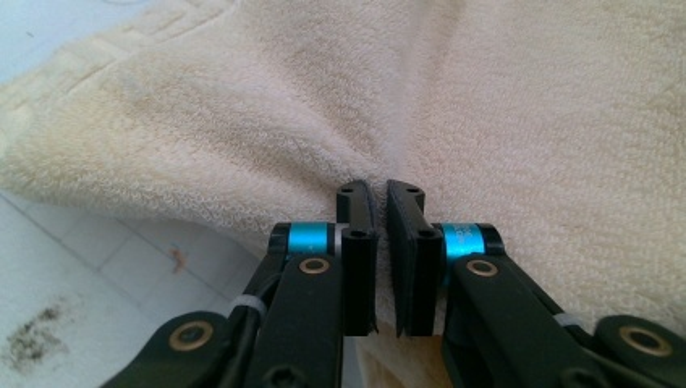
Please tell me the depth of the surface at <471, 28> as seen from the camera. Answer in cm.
18.9 centimeters
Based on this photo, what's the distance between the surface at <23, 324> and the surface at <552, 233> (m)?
0.199 meters
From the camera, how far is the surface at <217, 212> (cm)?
11.8 centimeters
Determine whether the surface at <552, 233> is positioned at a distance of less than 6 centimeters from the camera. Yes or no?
no
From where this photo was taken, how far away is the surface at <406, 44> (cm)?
17.5 centimeters
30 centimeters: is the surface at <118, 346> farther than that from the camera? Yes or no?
no
